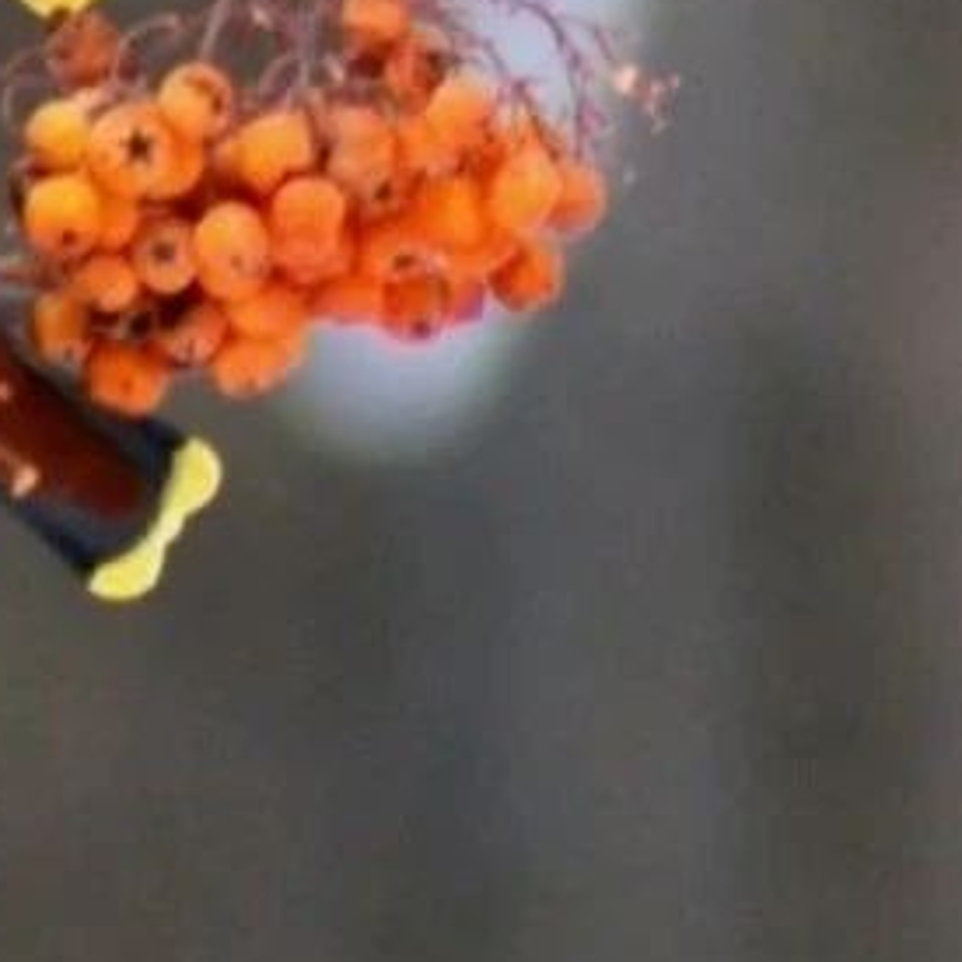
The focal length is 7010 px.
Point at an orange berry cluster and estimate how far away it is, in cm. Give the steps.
Pixel: (281, 201)
Edges: (29, 236), (589, 166)
Span in pixels = √((589 − 29)² + (236 − 166)²) = 564 px
Real span ≈ 7.4 cm
Depth = focal length × real span / span in pixels = 7010 × 7.4 / 564 = 92.0 cm
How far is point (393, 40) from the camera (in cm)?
93.9
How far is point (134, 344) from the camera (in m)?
0.921
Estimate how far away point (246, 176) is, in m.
0.913
